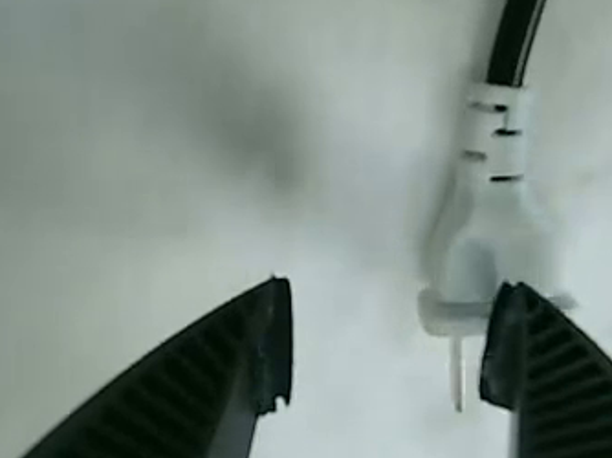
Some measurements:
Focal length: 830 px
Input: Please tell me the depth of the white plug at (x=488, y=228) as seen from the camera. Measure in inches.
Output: 5.4
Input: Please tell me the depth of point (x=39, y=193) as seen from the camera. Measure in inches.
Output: 5.4
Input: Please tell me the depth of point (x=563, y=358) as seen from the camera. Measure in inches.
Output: 4.3
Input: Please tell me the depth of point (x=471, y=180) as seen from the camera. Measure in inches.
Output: 5.3
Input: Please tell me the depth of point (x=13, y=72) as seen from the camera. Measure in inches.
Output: 5.0
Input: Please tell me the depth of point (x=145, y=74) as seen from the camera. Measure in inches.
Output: 5.0
